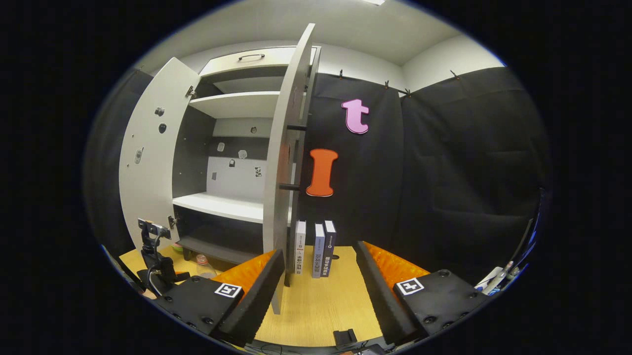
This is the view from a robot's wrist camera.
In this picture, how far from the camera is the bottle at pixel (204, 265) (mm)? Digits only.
290

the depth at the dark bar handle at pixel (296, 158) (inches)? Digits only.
17.9

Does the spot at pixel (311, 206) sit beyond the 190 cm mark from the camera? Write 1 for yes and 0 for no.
0

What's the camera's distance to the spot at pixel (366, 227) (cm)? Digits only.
102.0

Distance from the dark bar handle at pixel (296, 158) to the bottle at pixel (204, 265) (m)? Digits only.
0.457

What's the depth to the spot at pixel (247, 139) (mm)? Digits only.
742

